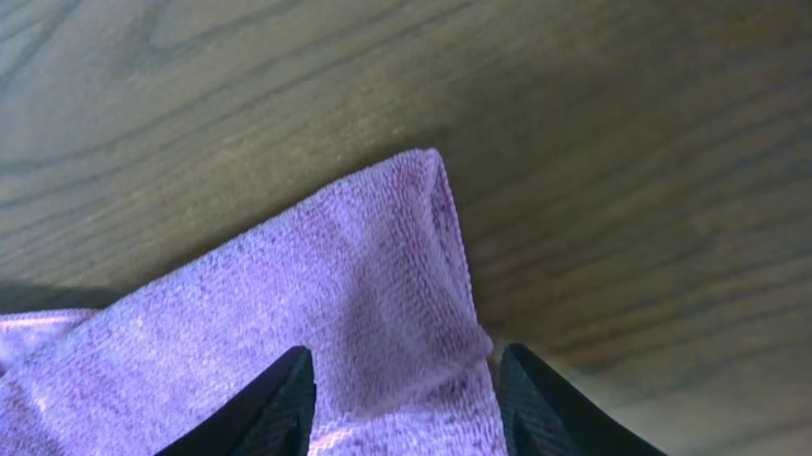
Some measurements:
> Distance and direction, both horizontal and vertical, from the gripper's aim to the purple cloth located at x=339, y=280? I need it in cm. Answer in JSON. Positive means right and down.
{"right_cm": -1.9, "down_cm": -0.5}
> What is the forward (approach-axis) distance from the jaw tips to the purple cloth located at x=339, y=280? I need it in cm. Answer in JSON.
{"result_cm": 3.4}
